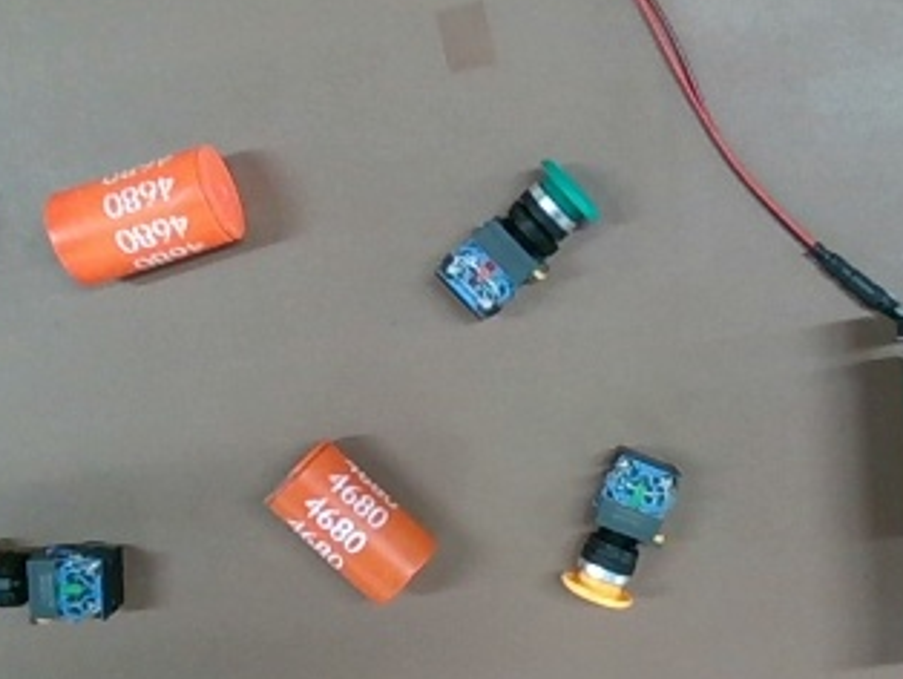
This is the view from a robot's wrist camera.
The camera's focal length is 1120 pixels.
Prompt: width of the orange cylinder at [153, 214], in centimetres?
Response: 4.4

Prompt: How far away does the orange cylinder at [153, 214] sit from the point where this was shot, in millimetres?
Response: 516

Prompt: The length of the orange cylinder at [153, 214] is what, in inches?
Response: 3.5

